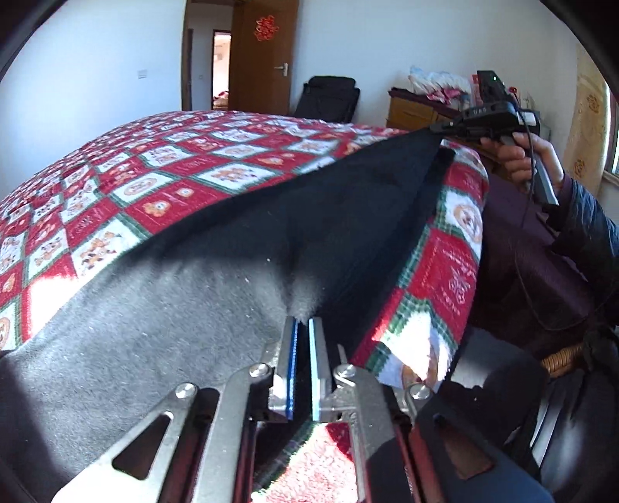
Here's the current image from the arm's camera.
distance from camera to pixel (x=135, y=332) (centimetres): 11
pixel (x=210, y=355) camera range (centimetres): 12
pixel (x=147, y=173) depth value (centimetres): 31
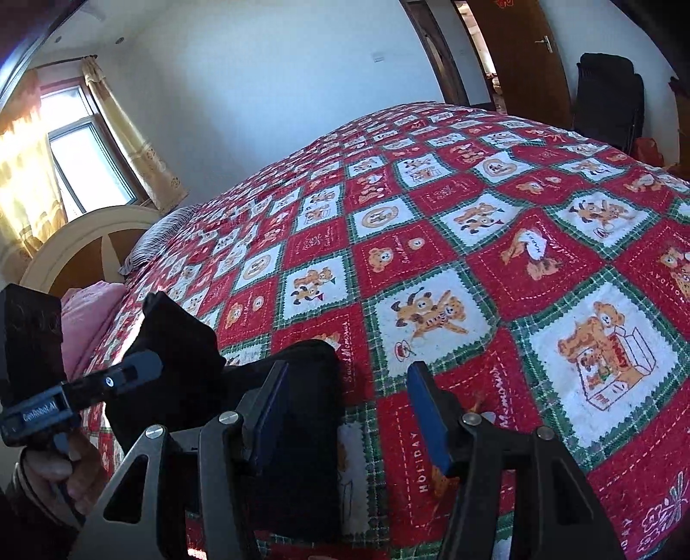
distance from camera to pixel (x=345, y=337) (centimetres): 22
pixel (x=182, y=185) camera range (centimetres): 163
pixel (x=200, y=217) depth value (centimetres): 116
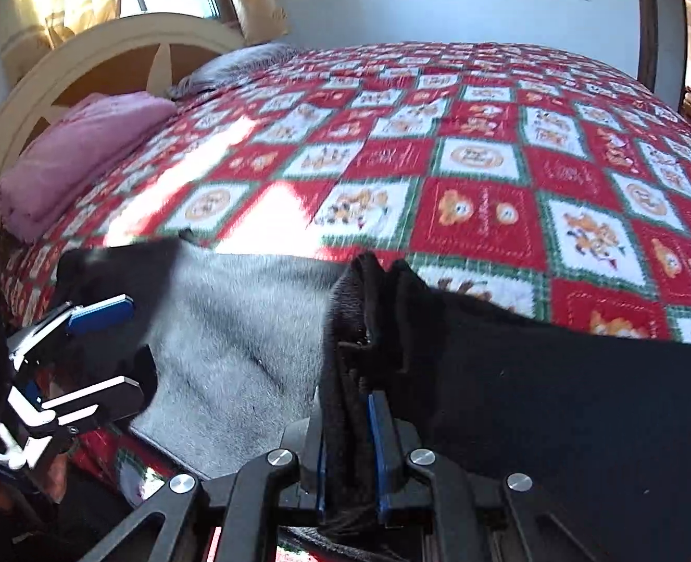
distance from camera to pixel (x=105, y=279) (centimetres): 26
pixel (x=503, y=131) camera range (centimetres): 33
pixel (x=444, y=60) depth value (centimetres): 68
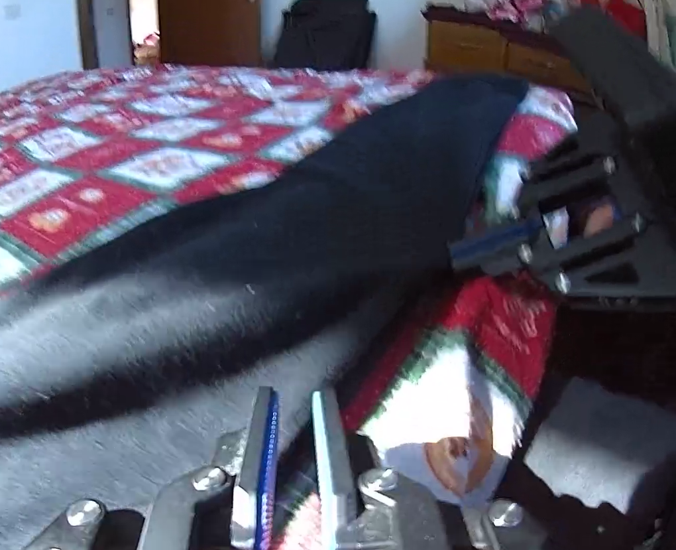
distance from camera to pixel (x=193, y=357) (centimetres): 15
pixel (x=436, y=131) camera range (centimetres): 31
pixel (x=326, y=50) depth value (centimetres): 203
